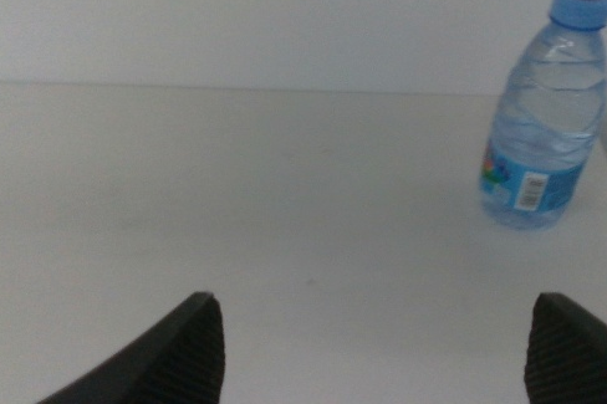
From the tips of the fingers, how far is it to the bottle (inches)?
10.2
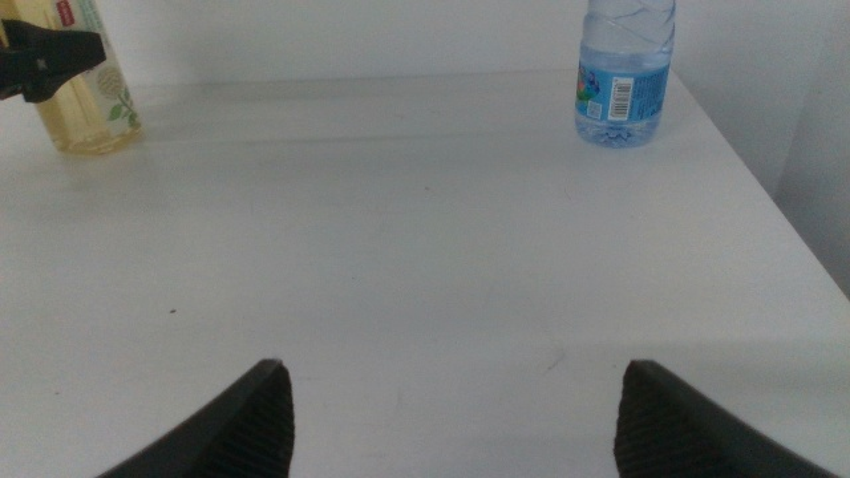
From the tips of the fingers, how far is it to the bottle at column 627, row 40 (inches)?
14.7
